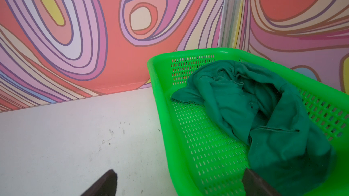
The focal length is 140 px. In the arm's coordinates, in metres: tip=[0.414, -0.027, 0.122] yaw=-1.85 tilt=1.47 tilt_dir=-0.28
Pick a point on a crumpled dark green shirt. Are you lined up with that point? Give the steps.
Crumpled dark green shirt: pixel (254, 105)
Where the gripper would land if lowered straight down: (177, 191)
Offset right in the picture: about 0.143 m
Offset up in the picture: about 0.152 m
Picture right, in the arm's axes = (cos(yaw), sin(yaw)) = (cos(-1.85), sin(-1.85)) = (-0.276, -0.961)
Picture up, in the arm's axes = (-sin(yaw), cos(yaw)) = (0.961, -0.276)
Move = offset right * picture right + offset up * picture up = 0.143 * (-0.276, -0.961) + 0.152 * (0.961, -0.276) = (0.107, -0.179) m
Goal = tip + move = (0.414, -0.027) + (0.107, -0.179) = (0.521, -0.206) m
Distance to move = sqrt(0.107^2 + (-0.179)^2) = 0.209 m
Lined up (within 0.02 m)? 0.209 >= 0.02, so no
